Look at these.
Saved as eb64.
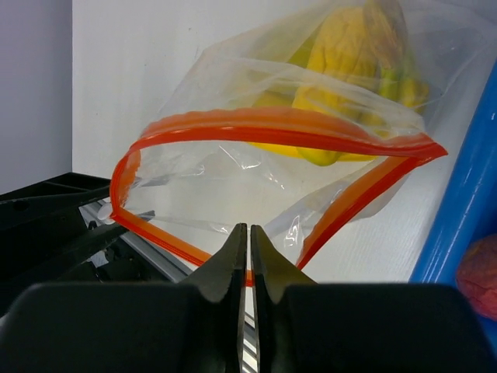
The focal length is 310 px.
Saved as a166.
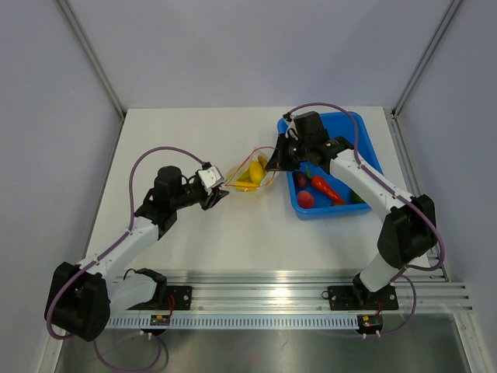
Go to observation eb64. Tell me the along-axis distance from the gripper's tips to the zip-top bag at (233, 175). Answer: ~187 mm
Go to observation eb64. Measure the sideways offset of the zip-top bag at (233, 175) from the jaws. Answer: left by 20 mm
